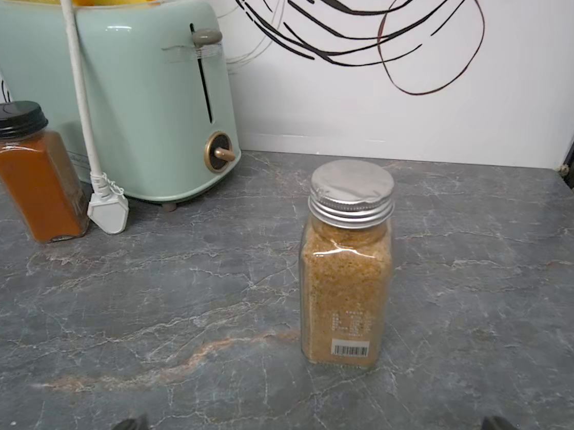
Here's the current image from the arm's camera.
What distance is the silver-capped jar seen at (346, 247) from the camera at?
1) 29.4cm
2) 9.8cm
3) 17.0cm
3) 17.0cm

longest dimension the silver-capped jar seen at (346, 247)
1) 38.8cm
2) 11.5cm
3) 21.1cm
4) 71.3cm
2) 11.5cm

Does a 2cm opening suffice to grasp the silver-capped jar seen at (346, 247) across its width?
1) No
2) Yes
1) No

